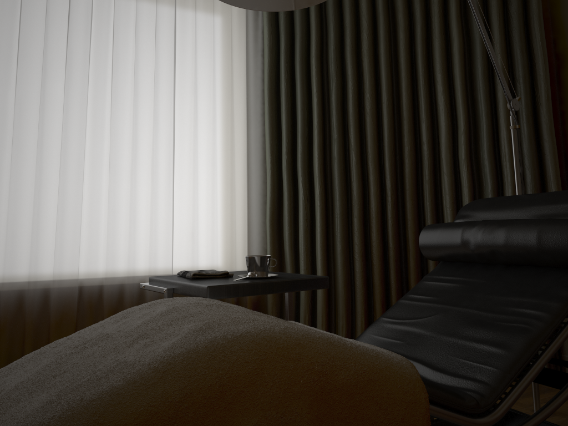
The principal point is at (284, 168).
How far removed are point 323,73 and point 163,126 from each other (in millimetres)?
950

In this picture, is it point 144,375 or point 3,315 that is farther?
point 3,315

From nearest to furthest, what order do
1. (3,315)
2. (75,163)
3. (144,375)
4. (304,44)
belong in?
(144,375)
(3,315)
(75,163)
(304,44)

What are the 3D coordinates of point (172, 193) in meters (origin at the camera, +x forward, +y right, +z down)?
(2.61, -0.60, 0.13)

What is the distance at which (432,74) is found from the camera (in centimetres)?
268

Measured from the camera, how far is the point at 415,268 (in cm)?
253

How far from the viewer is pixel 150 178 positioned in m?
2.59

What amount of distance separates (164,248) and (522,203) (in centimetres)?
174

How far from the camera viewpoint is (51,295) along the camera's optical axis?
2320mm

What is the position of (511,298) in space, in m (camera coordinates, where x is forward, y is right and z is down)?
(1.34, 0.62, 0.35)

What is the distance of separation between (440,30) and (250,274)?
1.71 meters

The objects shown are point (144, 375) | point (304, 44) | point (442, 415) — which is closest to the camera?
point (144, 375)

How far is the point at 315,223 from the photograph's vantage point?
2724mm

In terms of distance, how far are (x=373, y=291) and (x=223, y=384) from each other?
190 cm

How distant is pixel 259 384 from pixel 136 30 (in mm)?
2285

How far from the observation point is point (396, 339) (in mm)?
1438

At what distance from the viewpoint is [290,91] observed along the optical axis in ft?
9.27

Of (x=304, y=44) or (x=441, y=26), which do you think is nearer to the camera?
(x=441, y=26)

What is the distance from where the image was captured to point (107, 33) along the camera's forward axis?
259cm

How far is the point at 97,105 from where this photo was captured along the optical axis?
2.52 metres

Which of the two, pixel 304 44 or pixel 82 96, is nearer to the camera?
pixel 82 96

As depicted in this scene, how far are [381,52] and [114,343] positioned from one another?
2167 millimetres

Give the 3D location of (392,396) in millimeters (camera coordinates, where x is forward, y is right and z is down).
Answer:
(902, 201, 418)
